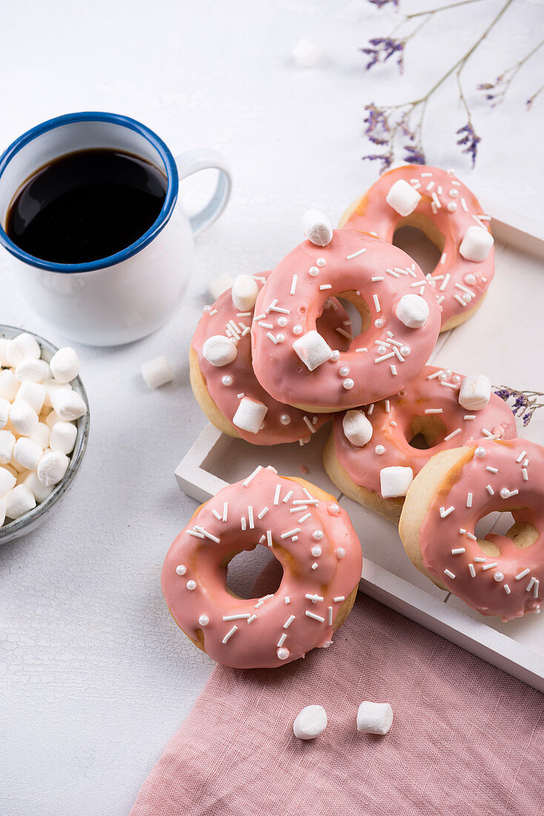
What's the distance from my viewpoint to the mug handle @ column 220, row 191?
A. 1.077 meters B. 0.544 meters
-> B
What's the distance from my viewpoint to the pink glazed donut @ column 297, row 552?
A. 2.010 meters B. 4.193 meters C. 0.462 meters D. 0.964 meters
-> C
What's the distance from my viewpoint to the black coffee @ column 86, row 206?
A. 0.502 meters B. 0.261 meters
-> A
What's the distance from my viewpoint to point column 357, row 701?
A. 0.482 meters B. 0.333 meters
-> A
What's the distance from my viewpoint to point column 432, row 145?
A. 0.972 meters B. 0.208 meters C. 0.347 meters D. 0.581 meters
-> D
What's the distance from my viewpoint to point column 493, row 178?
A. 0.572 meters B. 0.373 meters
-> A
